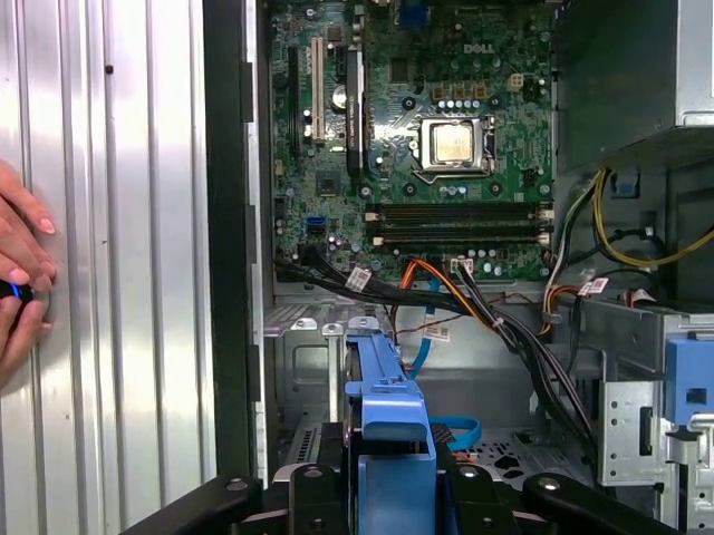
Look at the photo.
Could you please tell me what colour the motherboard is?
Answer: Mostly green
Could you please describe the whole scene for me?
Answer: The view looks down into an open desktop computer case, with a circuit board, a processor socket, memory slots and bundles of cables inside. A dark gripper with blue parts reaches in from the bottom of the photo. On the left, a person's fingers rest over a ridged, silvery metal surface.
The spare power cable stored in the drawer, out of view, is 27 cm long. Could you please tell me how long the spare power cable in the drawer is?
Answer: The spare power cable in the drawer is 27 cm long.
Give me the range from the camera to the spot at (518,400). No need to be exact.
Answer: about 419 mm
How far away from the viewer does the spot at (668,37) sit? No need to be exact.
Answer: about 254 mm
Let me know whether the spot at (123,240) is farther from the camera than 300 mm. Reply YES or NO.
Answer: YES
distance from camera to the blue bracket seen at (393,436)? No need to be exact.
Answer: about 120 mm
